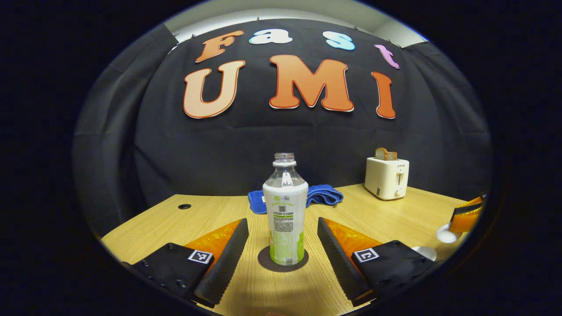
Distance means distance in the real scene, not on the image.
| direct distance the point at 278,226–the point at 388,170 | 46.3 cm |
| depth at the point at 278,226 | 16.6 cm |
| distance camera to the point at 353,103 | 51.7 cm |
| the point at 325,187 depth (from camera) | 53.5 cm |
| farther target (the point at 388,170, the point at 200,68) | the point at 200,68 |
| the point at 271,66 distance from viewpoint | 48.0 cm |
